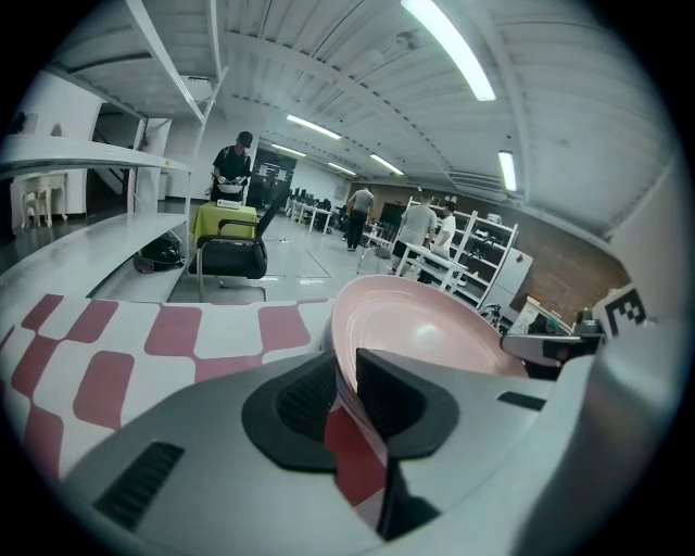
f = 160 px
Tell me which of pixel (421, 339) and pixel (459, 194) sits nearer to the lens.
Pixel (421, 339).
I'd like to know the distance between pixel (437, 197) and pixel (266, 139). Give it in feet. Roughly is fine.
18 ft.
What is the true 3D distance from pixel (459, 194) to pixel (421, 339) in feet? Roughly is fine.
17 ft.
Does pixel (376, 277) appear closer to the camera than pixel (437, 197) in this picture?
Yes.
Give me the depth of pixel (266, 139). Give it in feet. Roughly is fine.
13 ft.
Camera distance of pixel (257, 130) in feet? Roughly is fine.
11 ft.
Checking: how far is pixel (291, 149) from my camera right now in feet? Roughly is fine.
15 ft.
